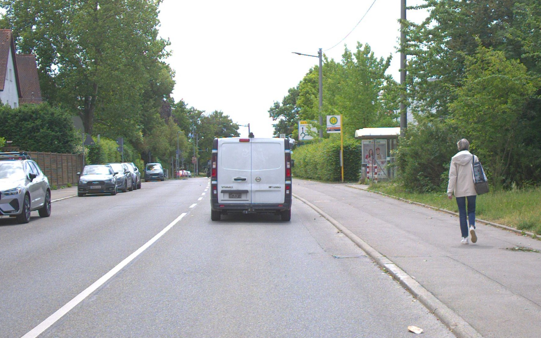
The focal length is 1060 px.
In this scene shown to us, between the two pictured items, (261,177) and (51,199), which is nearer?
(261,177)

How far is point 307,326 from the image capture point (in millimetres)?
9577

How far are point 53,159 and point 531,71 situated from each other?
31.5m

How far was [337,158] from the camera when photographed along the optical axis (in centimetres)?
5672

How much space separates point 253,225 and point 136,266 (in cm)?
884

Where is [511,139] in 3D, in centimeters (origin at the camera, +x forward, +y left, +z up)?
(3405, -779, 95)

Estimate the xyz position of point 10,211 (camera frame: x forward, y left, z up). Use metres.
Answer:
(25.92, 6.36, -1.04)

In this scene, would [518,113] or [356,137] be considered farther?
[356,137]

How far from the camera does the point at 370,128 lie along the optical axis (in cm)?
6015

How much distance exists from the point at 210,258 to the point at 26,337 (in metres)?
6.76

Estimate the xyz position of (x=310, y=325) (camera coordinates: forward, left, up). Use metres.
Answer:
(9.53, -0.36, -1.40)

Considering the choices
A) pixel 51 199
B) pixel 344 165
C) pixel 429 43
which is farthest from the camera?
pixel 344 165

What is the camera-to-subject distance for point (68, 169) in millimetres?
58638

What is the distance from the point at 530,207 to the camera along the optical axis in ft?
75.7

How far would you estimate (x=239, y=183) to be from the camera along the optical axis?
23.2 m

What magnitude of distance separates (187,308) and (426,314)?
7.76 feet

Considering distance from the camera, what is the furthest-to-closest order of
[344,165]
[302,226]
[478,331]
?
1. [344,165]
2. [302,226]
3. [478,331]

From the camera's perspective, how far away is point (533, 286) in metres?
11.7

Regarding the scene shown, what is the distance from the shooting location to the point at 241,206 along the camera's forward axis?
23068 mm

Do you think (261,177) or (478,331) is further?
(261,177)

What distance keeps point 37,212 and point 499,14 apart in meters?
16.2

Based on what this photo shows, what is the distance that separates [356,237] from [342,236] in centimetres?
60

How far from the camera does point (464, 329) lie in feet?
29.8
